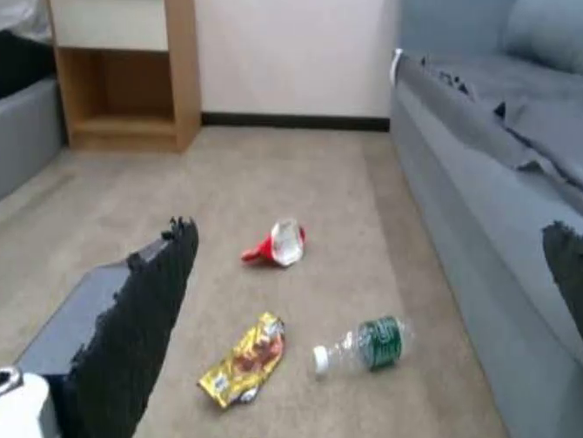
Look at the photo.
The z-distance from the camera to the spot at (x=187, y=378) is 72 cm.
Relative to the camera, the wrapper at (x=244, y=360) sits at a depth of 72 cm.
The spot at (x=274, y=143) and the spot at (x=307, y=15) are 43 cm apart.
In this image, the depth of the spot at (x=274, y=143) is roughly 173 cm.
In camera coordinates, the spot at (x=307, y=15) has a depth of 177 cm.
